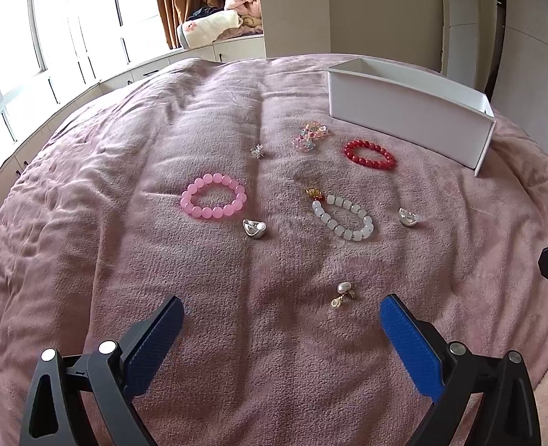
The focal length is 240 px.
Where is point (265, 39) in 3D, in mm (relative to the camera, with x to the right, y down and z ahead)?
(-52, -1040, 1084)

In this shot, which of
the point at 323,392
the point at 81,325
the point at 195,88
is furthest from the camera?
the point at 195,88

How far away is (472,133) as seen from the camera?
0.802 feet

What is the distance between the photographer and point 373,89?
12.35 inches

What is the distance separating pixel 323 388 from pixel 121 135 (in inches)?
19.89

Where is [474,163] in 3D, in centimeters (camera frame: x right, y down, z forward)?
(31.0, -9.6, 27.2)

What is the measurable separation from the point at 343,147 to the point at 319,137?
0.041 meters

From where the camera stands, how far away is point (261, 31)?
4.285 feet

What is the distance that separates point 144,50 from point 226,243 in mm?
2617

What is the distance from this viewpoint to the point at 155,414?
0.128 metres

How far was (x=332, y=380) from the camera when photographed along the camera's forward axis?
151mm

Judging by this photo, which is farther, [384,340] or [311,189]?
[311,189]

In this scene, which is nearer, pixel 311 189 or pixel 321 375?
pixel 321 375

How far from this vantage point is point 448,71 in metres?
1.095

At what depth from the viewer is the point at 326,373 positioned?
0.155 meters

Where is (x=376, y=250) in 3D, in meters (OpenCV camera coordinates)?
(0.102, 0.027, 0.226)

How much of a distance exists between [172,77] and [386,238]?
67.1cm

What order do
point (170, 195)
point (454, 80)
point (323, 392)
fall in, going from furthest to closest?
point (454, 80) → point (170, 195) → point (323, 392)

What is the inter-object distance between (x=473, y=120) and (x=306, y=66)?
561 mm

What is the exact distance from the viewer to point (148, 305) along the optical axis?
18.1 cm

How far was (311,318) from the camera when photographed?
0.622 ft

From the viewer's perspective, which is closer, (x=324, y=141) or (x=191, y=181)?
(x=191, y=181)

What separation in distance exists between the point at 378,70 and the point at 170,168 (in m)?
0.455
